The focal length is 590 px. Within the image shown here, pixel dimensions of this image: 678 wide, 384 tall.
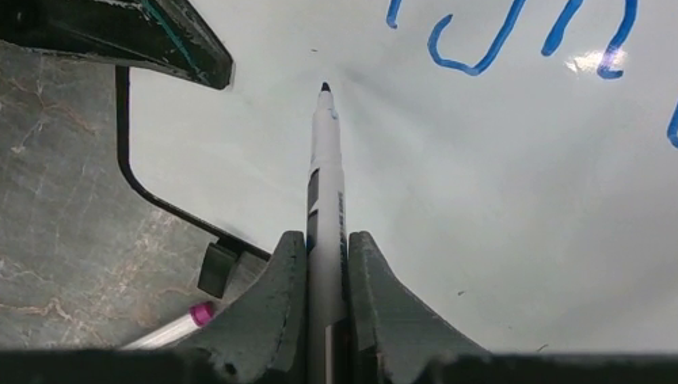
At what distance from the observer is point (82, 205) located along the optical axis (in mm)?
296

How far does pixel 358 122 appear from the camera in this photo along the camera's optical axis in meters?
0.201

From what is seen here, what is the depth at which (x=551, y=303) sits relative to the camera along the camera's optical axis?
0.727 ft

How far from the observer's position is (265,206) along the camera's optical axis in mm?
247

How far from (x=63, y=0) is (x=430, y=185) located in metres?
0.141

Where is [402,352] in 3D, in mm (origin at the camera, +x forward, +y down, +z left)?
(77, 21, -8)

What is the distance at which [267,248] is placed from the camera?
0.875ft

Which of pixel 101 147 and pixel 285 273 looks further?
pixel 101 147

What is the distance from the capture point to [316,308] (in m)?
0.112

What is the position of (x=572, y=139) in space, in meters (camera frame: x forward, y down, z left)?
(0.175, -0.016, -0.070)

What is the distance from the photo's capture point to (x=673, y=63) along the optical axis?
15.0 cm

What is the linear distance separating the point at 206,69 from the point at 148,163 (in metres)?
0.075

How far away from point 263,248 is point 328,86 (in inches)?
3.97

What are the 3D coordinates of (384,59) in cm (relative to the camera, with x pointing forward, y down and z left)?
(18.1, -4.1, -1.4)

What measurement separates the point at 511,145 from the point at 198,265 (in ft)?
0.566

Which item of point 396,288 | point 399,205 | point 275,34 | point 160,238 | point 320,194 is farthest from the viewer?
point 160,238

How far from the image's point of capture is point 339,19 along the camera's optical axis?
0.178m

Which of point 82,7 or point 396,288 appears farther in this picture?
point 82,7

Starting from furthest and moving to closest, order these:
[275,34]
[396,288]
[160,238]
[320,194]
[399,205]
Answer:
[160,238] > [399,205] > [275,34] > [320,194] > [396,288]

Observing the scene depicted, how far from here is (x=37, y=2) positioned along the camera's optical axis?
19.6 centimetres

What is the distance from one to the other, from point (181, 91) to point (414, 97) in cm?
9.2

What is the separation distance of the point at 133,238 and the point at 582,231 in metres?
0.210

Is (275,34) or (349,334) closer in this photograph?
(349,334)
